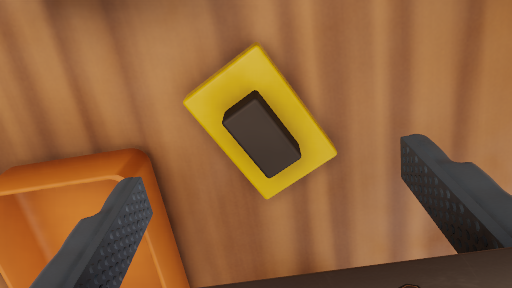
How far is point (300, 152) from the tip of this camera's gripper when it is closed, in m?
0.034

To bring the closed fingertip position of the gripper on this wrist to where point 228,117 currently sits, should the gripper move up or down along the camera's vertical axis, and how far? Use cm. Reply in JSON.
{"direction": "up", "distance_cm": 2.7}

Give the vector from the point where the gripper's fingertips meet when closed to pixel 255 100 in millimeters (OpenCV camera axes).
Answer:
(-7, -35, 15)

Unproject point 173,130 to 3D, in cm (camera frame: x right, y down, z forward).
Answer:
(-4.8, -0.8, 21.6)

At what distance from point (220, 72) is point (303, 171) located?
71 mm

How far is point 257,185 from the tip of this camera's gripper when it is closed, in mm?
52

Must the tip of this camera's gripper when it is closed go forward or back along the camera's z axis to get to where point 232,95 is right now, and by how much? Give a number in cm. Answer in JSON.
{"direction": "forward", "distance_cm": 3.0}

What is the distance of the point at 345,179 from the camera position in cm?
22.8

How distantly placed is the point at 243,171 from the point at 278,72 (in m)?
0.059

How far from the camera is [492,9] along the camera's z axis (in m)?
0.189

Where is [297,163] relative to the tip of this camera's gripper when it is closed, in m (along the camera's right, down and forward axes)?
(0.017, -0.003, 0.045)

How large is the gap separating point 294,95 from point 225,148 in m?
0.047

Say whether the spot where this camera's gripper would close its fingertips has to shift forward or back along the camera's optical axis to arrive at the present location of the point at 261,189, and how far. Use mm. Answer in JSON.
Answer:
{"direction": "forward", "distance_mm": 52}

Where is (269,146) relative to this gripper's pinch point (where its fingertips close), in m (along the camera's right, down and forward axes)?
(0.000, -0.013, 0.024)

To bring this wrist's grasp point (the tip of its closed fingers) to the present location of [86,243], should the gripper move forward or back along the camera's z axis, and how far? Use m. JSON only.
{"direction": "back", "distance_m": 0.043}

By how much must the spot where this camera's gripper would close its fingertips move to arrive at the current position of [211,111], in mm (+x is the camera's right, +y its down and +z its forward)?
(-30, -31, 33)

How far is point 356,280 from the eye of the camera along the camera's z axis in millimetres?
71

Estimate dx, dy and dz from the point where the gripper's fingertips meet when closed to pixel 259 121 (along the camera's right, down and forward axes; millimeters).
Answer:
(-5, -25, 19)

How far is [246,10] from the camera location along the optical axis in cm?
19.0

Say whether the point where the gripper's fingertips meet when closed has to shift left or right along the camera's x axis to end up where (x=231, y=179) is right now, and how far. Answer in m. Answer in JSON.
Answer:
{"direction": "left", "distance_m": 0.022}
